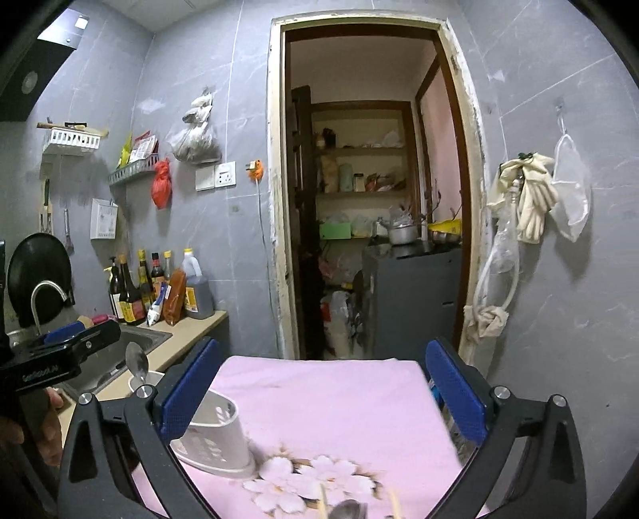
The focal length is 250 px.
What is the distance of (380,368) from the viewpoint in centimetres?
51.2

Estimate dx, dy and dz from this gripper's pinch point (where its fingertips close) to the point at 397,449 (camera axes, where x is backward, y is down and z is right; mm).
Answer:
(-159, 239, 115)

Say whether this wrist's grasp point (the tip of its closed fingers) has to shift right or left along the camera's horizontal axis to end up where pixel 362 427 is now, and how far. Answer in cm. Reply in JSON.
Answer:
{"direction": "right", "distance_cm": 6.7}

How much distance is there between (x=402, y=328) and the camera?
46.95 inches

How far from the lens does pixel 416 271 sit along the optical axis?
113.7 centimetres

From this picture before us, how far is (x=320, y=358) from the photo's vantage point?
180.7 centimetres

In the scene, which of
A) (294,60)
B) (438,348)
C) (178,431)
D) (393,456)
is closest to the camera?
(178,431)

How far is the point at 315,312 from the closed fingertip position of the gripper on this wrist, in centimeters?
161.7

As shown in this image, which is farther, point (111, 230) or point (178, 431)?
point (111, 230)

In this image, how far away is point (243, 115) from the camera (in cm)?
72.6

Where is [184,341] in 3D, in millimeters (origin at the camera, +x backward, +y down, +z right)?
(-638, 217, -412)

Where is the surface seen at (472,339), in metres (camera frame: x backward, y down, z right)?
(-0.727, 0.249, 0.536)

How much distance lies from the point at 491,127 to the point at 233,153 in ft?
3.074

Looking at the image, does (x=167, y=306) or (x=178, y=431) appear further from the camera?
(x=167, y=306)

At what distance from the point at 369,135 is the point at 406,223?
1.000 meters

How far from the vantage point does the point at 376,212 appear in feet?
6.742

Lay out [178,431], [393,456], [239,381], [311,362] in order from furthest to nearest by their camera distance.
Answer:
[311,362]
[239,381]
[393,456]
[178,431]

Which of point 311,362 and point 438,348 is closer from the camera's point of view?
point 438,348

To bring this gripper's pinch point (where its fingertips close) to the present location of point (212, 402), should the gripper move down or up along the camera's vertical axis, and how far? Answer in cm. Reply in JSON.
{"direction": "down", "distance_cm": 14.3}

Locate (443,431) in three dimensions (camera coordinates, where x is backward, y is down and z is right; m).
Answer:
(-0.306, 0.270, 0.203)

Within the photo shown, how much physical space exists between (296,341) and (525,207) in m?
0.919

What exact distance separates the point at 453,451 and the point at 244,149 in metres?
0.977

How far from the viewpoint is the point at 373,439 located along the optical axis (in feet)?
1.040

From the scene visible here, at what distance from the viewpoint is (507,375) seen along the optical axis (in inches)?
25.51

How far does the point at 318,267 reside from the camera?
1.734 meters

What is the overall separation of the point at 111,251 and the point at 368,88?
219.1 centimetres

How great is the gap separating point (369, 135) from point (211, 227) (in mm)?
1703
